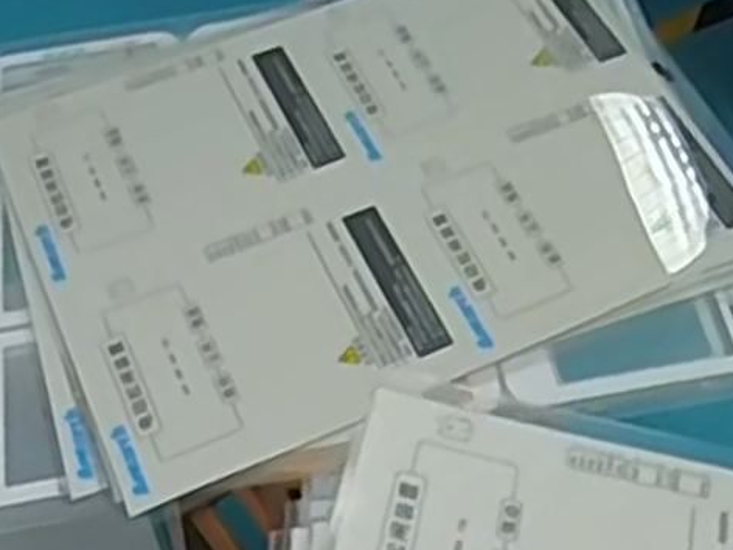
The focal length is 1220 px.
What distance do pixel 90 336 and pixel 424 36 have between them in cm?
27.3

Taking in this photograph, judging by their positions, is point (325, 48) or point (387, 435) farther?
point (325, 48)

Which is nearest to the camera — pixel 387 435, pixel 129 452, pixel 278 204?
pixel 387 435

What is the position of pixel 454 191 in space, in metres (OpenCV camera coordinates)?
(0.049, -0.046, 0.678)

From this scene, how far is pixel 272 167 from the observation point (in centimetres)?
69.5

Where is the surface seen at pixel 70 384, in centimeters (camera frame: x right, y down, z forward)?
(-15.1, 5.6, 62.5)

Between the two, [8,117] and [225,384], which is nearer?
[225,384]

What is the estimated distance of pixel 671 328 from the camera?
2.048 ft

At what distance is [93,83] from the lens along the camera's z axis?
0.744m

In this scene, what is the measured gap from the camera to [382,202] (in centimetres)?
67.6

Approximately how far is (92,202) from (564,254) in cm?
26.4

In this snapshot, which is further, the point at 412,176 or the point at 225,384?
the point at 412,176

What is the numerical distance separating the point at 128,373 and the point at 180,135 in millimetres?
157

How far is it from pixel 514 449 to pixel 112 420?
215 millimetres

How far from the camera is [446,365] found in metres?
0.615

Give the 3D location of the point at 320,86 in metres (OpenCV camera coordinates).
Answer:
(-0.027, -0.112, 0.726)

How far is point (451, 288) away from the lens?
641mm

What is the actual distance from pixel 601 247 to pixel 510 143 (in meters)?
0.090

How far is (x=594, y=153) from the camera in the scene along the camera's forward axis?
69.4 cm

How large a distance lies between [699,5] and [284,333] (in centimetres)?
120.6

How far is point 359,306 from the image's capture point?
0.637 m

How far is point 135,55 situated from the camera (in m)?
0.758

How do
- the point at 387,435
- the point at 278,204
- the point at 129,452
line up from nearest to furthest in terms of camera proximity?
the point at 387,435 → the point at 129,452 → the point at 278,204
